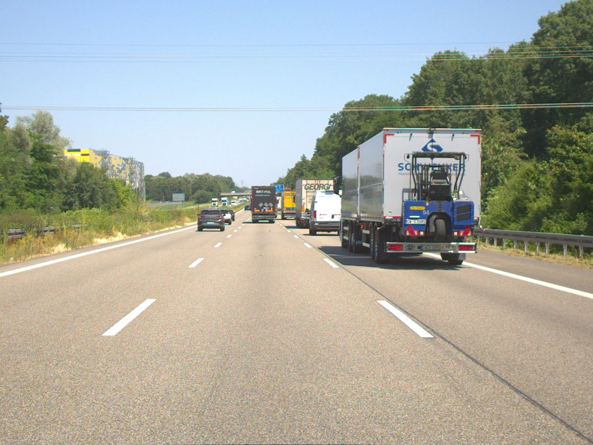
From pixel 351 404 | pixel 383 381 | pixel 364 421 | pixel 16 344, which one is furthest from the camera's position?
pixel 16 344

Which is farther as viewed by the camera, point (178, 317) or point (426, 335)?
point (178, 317)

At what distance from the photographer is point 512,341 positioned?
48.1 feet

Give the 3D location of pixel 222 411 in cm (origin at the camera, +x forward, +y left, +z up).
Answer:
(945, 55, -140)

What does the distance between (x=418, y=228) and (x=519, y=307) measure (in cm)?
1164

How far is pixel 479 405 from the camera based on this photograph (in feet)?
32.5

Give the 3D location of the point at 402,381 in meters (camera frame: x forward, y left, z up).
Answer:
(11.15, -0.93, -1.38)

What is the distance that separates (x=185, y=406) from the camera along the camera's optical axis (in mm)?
9716

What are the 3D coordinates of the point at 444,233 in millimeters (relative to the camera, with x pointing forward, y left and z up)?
(30681, -3559, -258)

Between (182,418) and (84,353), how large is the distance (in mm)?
4139

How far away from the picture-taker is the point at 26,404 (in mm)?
9716

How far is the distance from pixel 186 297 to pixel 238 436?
41.2ft

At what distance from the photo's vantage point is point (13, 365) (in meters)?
12.1

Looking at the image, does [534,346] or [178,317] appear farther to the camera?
[178,317]

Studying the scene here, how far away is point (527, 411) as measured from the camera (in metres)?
9.62

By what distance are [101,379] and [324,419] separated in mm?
2906

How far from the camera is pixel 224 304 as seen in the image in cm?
1991

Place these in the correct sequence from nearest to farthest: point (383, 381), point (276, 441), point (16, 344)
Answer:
point (276, 441) < point (383, 381) < point (16, 344)

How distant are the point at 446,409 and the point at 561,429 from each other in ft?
3.66

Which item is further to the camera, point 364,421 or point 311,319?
point 311,319

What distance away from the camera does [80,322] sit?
16.5 metres

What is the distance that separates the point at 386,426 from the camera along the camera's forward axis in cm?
901

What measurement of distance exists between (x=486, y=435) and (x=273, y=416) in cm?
161
